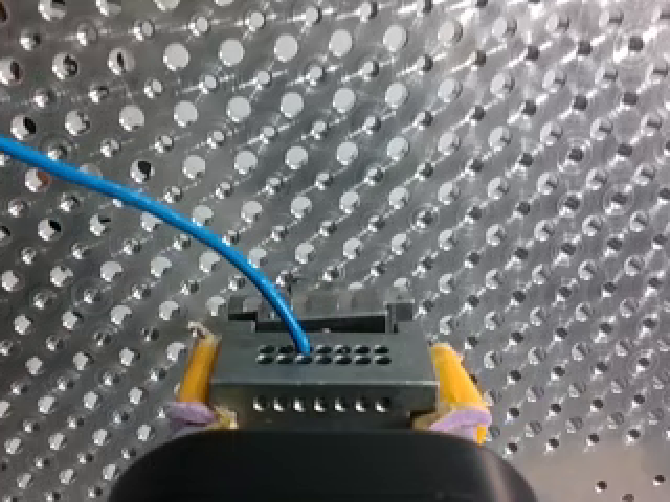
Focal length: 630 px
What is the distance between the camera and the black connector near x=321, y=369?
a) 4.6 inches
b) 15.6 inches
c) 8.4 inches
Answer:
a
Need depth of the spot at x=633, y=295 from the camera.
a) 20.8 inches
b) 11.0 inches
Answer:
b
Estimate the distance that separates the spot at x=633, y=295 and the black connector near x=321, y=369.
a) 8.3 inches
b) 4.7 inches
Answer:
a
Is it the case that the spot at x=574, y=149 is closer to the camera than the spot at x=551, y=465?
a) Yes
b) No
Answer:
a
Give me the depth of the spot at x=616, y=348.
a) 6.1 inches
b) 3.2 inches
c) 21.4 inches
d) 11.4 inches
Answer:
d
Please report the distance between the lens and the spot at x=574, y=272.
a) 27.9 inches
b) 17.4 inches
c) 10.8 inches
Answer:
c
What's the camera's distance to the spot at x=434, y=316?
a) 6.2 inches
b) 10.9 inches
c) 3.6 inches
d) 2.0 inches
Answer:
b
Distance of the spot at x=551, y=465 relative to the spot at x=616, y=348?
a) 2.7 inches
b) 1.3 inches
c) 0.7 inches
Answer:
a
